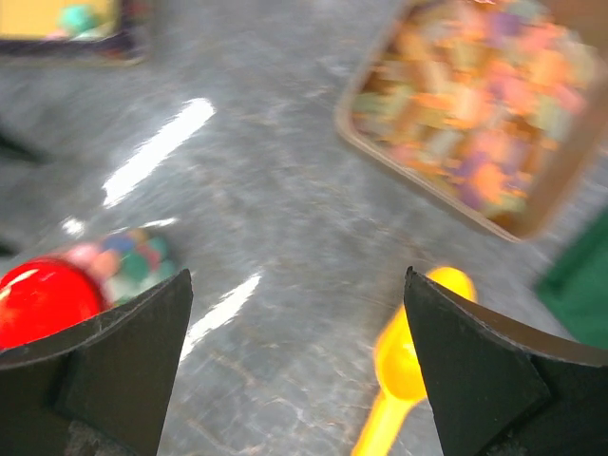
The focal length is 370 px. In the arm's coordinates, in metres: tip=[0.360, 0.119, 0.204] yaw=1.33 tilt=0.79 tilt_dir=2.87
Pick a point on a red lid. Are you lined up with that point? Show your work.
Red lid: at (47, 294)
Where the gripper would land if it went straight down: (293, 235)
Error right in the picture ≈ -0.137 m
Error up in the picture ≈ -0.019 m
Picture right, in the arm's axes = (cos(yaw), sin(yaw)) = (cos(1.33), sin(1.33)) = (0.238, 0.971)
Picture up, in the arm's axes = (-sin(yaw), cos(yaw)) = (-0.971, 0.238)
Move = error right * picture right + error up * picture up = -0.137 * (0.238, 0.971) + (-0.019) * (-0.971, 0.238) = (-0.014, -0.138) m
New position = tip + move = (0.360, 0.119) + (-0.014, -0.138) = (0.346, -0.019) m
Length of the move = sqrt((-0.014)^2 + (-0.138)^2) = 0.139 m
Lined up (within 0.02 m)? 0.139 >= 0.02, so no
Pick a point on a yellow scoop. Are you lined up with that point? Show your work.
Yellow scoop: at (397, 370)
Where the gripper would land if it went straight down: (293, 235)
Error right in the picture ≈ 0.087 m
Error up in the picture ≈ -0.112 m
Picture right, in the arm's axes = (cos(yaw), sin(yaw)) = (cos(1.33), sin(1.33)) = (0.238, 0.971)
Picture up, in the arm's axes = (-sin(yaw), cos(yaw)) = (-0.971, 0.238)
Move = error right * picture right + error up * picture up = 0.087 * (0.238, 0.971) + (-0.112) * (-0.971, 0.238) = (0.129, 0.058) m
New position = tip + move = (0.360, 0.119) + (0.129, 0.058) = (0.489, 0.177) m
Length of the move = sqrt(0.129^2 + 0.058^2) = 0.141 m
Lined up (within 0.02 m)? 0.141 >= 0.02, so no
